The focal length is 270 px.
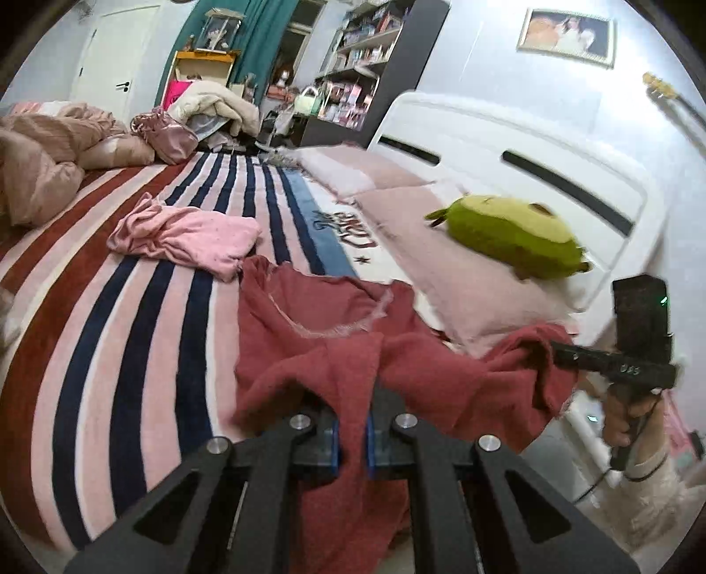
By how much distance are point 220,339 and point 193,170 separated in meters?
0.82

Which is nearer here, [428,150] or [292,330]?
[292,330]

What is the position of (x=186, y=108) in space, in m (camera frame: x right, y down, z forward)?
(-1.017, -1.164, 1.112)

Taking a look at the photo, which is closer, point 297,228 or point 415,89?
point 297,228

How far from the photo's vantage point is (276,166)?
1.10m

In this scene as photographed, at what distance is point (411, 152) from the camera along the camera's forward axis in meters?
1.17

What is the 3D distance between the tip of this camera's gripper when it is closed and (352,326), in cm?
24.3

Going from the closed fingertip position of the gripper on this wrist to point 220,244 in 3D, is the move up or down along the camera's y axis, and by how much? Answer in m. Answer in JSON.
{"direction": "up", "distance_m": 0.122}

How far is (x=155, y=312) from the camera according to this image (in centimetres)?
27.3

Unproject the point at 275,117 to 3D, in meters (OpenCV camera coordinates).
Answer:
(-0.713, -1.687, 2.037)

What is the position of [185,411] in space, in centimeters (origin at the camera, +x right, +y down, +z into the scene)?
(-15.6, 10.6, 20.0)

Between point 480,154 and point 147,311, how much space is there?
3.629ft

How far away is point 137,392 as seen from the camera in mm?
187

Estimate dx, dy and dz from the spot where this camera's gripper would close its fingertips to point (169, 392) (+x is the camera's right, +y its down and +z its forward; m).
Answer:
(-0.177, 0.057, 0.076)

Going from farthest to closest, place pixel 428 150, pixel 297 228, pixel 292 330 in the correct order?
pixel 428 150
pixel 297 228
pixel 292 330

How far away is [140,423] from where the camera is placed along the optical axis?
16.7cm

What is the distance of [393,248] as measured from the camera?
65.6 centimetres

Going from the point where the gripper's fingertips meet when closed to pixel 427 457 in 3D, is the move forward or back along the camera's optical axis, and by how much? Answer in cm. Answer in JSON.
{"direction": "back", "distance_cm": 6.7}

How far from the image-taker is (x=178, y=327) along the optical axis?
27.3 cm

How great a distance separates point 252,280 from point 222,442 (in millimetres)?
325

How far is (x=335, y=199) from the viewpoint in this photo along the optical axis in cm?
90.5

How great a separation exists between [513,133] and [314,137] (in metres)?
1.07

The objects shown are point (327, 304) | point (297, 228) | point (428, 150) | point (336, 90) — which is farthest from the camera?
point (336, 90)

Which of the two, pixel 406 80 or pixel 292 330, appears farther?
pixel 406 80

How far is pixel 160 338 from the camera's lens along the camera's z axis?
0.818 ft

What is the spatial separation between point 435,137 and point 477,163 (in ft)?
0.98

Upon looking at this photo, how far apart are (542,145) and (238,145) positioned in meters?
1.80
